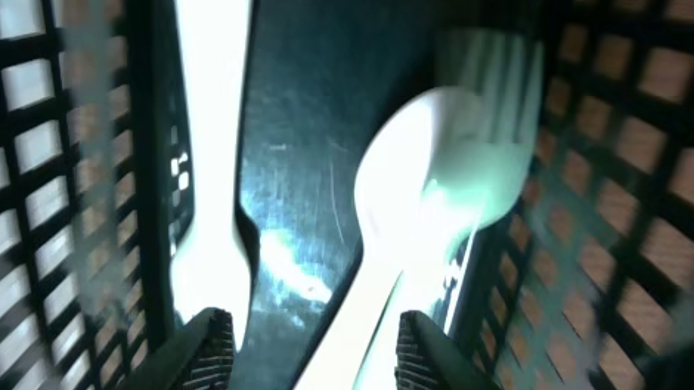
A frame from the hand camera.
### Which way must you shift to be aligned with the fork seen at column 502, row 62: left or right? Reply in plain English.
Right, no doubt.

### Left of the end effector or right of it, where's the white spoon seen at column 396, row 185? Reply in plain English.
The white spoon seen at column 396, row 185? right.

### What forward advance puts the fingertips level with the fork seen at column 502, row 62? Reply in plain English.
4.9 centimetres ahead.

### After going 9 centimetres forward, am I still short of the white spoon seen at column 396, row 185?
no

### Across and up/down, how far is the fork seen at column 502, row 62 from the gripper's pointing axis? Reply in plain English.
You'd move 4.8 centimetres to the right and 4.6 centimetres up.

